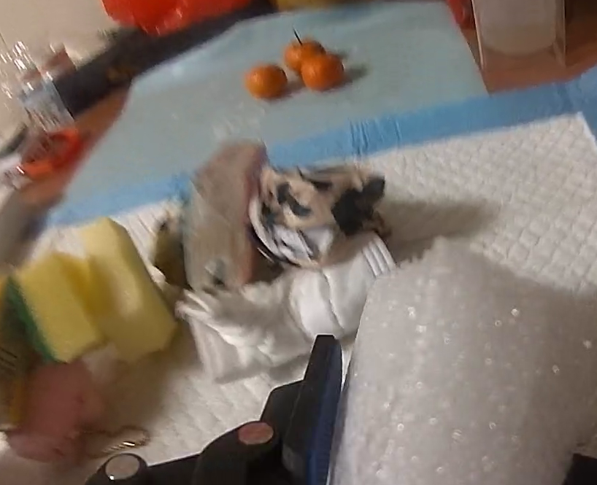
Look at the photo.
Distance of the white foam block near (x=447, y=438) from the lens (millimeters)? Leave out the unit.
62
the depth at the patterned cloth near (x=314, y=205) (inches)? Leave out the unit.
6.3
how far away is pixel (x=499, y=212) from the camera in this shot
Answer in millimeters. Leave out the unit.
201
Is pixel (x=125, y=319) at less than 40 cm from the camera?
yes
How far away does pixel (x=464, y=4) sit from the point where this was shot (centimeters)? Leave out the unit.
35.0
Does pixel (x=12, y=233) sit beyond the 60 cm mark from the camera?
no
